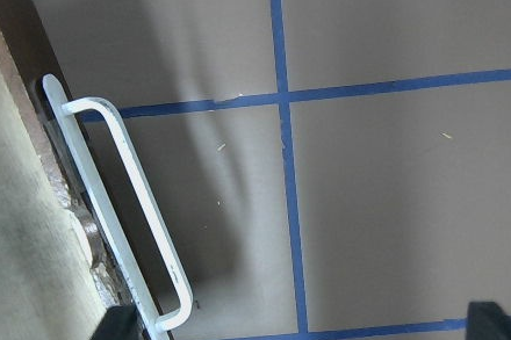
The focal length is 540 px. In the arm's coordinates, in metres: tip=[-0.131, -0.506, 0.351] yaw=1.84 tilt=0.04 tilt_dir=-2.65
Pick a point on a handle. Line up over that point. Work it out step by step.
Handle: pixel (158, 324)
Spot straight below the gripper: (286, 160)
Gap right in the picture ≈ -0.088 m
Gap up in the picture ≈ -0.089 m
Picture right, in the arm's axes = (cos(yaw), sin(yaw)) = (cos(1.84), sin(1.84)) = (-0.266, 0.964)
Picture up, in the arm's axes = (-sin(yaw), cos(yaw)) = (-0.964, -0.266)
Move = gap right · picture right + gap up · picture up = -0.088 · (-0.266, 0.964) + (-0.089) · (-0.964, -0.266) = (0.109, -0.061) m
New position = tip + move = (-0.131, -0.506) + (0.109, -0.061) = (-0.022, -0.567) m
Distance to move = √(0.109² + (-0.061)²) = 0.125 m
Lined up to begin with (within 0.02 m)? 0.125 ≥ 0.02, so no
